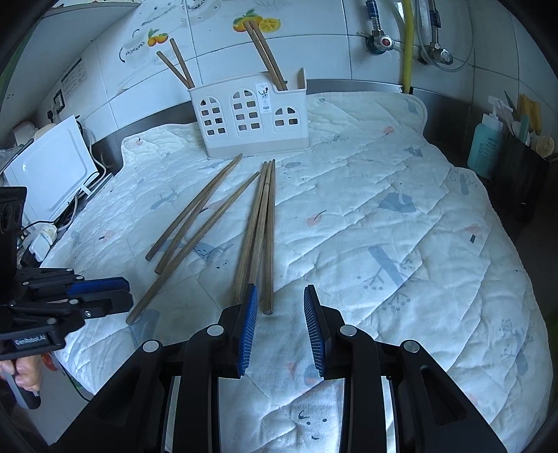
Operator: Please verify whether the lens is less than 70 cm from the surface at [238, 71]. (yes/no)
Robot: yes
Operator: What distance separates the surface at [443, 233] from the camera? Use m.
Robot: 0.168 m
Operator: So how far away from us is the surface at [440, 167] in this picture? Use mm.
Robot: 255 mm
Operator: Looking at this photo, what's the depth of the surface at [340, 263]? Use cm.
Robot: 16.7 cm
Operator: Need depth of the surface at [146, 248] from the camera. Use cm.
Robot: 21.5 cm
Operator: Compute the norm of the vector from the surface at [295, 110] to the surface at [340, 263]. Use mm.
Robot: 256 mm
